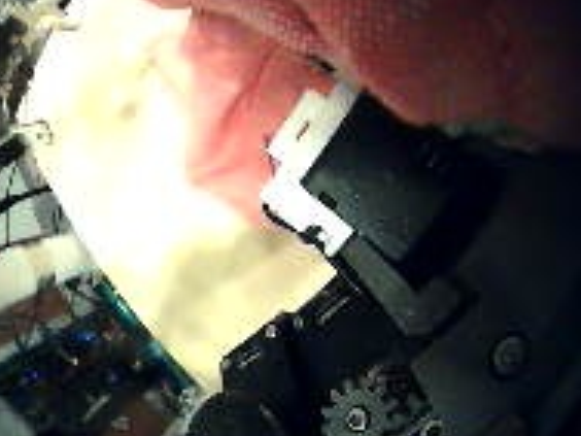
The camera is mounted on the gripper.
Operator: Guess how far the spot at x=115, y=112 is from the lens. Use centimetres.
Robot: 27 cm.
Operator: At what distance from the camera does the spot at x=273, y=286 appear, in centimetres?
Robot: 31 cm.
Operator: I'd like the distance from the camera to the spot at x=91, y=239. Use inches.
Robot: 13 in.
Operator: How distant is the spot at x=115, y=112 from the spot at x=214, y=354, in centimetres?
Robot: 43 cm.
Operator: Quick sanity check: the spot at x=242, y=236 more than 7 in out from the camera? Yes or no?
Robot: Yes.
